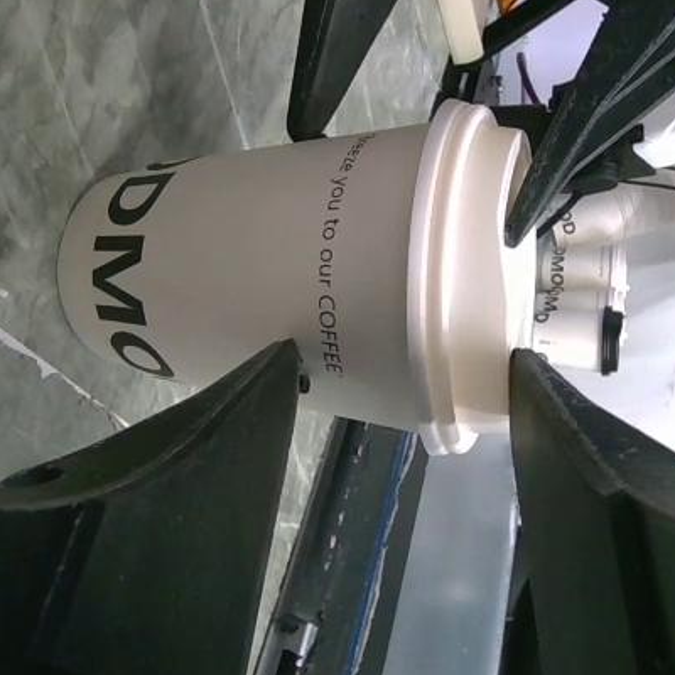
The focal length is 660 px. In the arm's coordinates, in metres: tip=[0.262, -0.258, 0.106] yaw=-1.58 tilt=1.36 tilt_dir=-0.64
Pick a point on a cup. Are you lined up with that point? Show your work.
Cup: at (279, 280)
Spot straight below the gripper: (195, 351)
Error right in the picture: about -0.010 m, after correcting for the viewing angle (in raw pixels, the point is right of the landing spot)
Error up in the picture: about 0.017 m
Picture right, in the arm's axes = (cos(yaw), sin(yaw)) = (cos(-1.58), sin(-1.58)) = (-0.009, -1.000)
Picture up, in the arm's axes = (-sin(yaw), cos(yaw)) = (1.000, -0.009)
Move = error right * picture right + error up * picture up = -0.010 * (-0.009, -1.000) + 0.017 * (1.000, -0.009) = (0.017, 0.010) m
New position = tip + move = (0.262, -0.258) + (0.017, 0.010) = (0.279, -0.248) m
Length of the move = sqrt(0.017^2 + 0.010^2) = 0.01972 m
Lined up (within 0.02 m)? 0.01972 < 0.02, so yes
